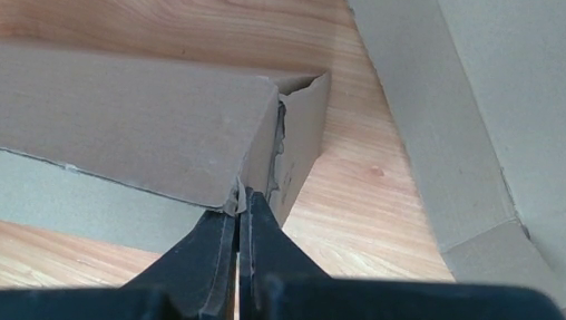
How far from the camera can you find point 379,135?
13.26 inches

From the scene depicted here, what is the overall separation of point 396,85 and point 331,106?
0.160ft

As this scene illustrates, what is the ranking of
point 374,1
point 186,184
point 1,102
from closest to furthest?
point 186,184 → point 1,102 → point 374,1

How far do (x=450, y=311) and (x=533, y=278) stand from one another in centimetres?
32.8

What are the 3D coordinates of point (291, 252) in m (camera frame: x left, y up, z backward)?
(-0.001, -0.018, -0.095)

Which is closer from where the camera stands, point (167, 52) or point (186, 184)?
point (186, 184)

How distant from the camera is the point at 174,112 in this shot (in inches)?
5.71

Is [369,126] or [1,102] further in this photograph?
[369,126]

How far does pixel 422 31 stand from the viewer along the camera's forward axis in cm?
30.9

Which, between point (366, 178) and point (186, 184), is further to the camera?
point (366, 178)

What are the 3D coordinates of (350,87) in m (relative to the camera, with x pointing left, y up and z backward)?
(-0.046, 0.050, -0.334)

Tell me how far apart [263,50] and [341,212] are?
129mm

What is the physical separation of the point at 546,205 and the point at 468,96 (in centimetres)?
8.8

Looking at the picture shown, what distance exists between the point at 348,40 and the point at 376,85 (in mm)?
36

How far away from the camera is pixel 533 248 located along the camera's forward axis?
1.067 ft

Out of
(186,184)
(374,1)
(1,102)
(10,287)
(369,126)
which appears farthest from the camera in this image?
(10,287)

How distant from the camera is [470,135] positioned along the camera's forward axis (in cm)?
32.1

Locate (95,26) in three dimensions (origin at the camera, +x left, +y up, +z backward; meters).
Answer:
(0.146, 0.104, -0.355)

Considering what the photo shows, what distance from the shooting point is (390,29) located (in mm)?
302

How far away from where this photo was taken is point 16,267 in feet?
1.35

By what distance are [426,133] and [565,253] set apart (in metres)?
0.12

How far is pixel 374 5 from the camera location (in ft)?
0.98

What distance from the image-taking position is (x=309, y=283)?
35 millimetres
